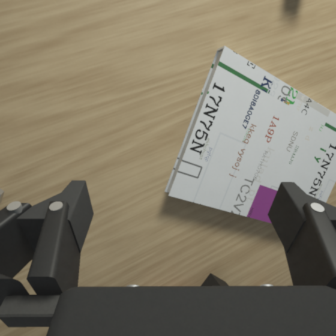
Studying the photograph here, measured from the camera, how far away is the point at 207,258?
267 millimetres

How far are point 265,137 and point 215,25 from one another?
117 millimetres

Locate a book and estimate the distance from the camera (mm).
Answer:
(253, 142), 235 mm

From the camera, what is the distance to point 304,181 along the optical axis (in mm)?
271

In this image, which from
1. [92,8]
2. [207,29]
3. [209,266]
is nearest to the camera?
[92,8]

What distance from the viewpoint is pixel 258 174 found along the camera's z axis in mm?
247

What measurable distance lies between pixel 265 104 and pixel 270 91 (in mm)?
13

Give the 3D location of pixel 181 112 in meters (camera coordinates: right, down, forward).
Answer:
(0.012, -0.052, 0.217)

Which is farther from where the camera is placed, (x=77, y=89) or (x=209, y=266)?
(x=209, y=266)

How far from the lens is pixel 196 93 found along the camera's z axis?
21.7 centimetres

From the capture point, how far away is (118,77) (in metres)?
0.19

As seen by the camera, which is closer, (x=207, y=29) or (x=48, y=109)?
(x=48, y=109)

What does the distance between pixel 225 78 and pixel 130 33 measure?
3.52 inches

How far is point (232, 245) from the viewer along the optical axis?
0.28 m

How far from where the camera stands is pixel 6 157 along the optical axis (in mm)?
179

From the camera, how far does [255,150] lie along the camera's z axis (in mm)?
239

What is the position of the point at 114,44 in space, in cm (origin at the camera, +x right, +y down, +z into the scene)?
(-4.3, -9.9, 18.5)

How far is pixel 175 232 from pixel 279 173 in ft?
0.43
